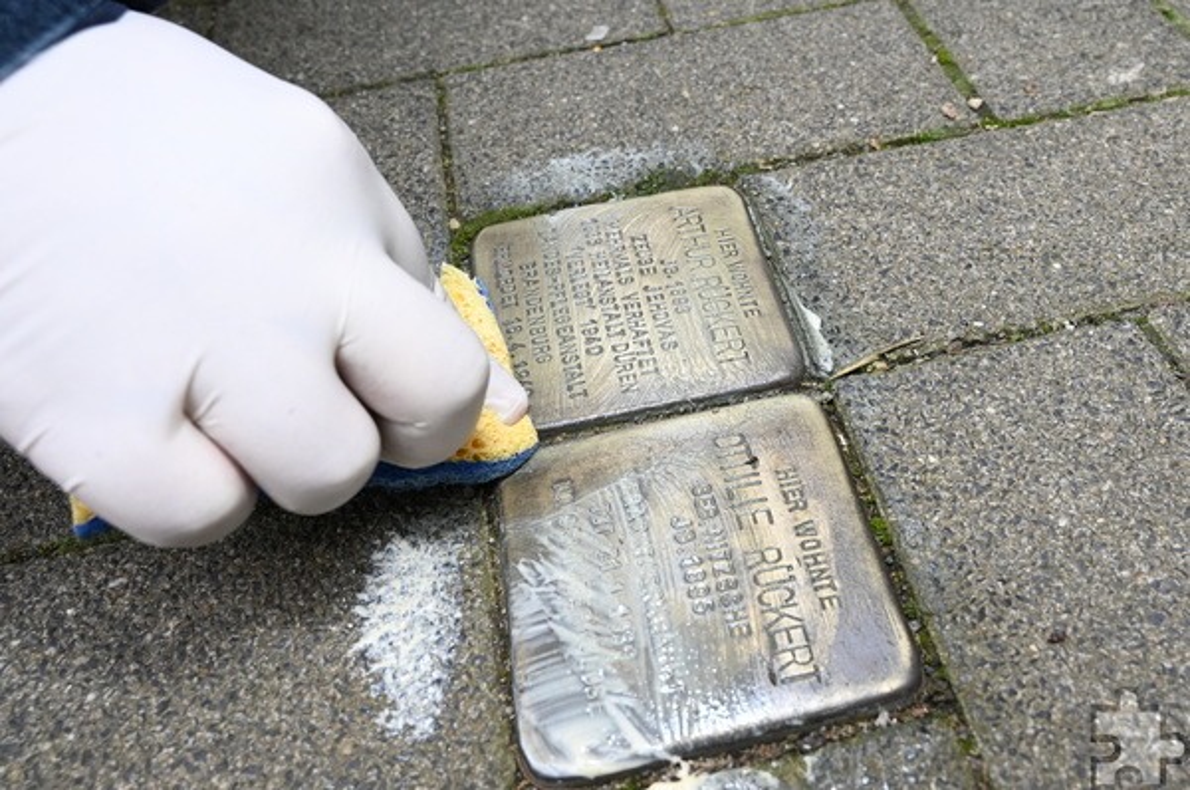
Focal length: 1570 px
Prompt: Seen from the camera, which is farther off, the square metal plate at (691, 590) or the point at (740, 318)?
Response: The point at (740, 318).

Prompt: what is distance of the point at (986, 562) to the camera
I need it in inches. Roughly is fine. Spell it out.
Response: Sixteen inches.

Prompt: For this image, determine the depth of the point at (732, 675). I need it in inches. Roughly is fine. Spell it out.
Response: Fifteen inches.

